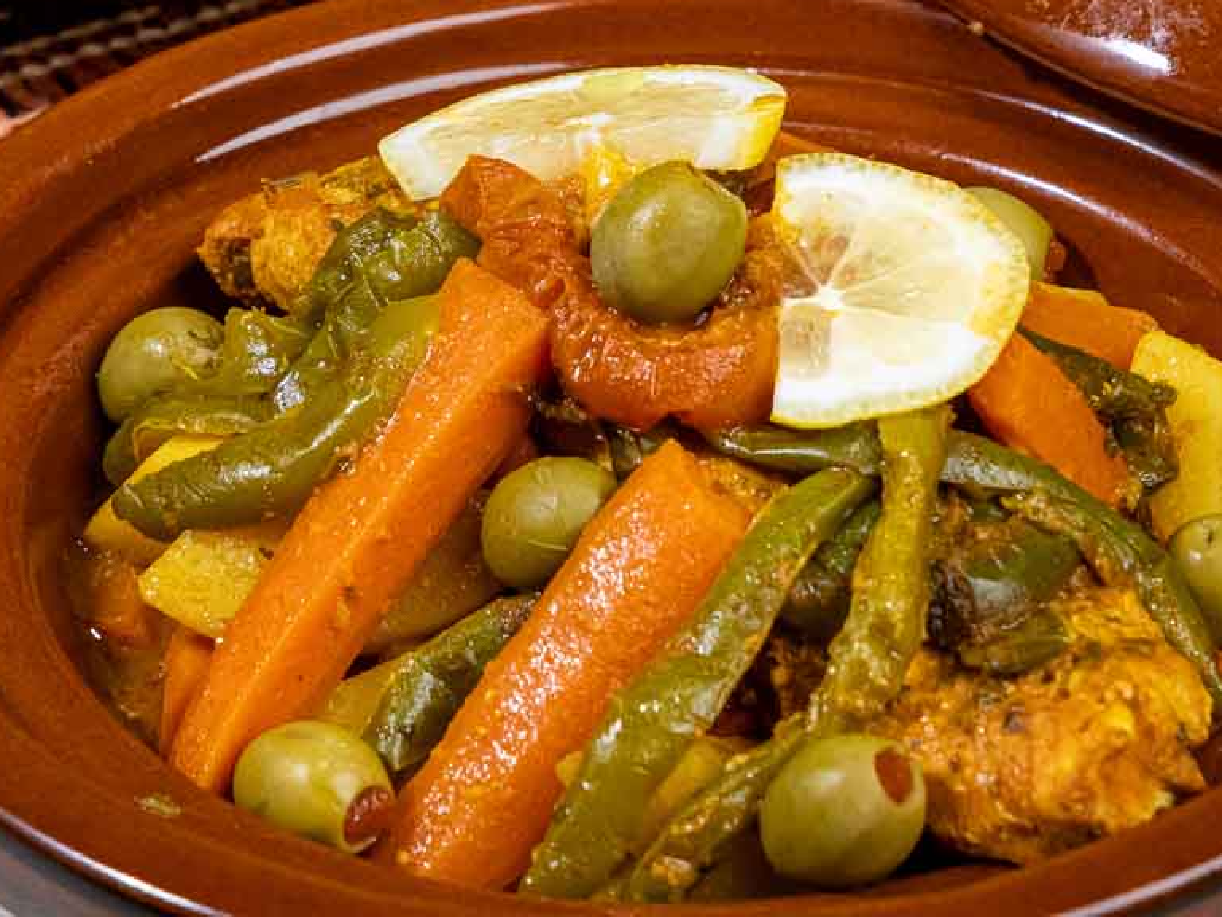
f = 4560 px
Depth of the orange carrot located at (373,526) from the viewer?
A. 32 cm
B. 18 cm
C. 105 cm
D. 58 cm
D
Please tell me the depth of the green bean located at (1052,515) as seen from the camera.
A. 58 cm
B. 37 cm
A
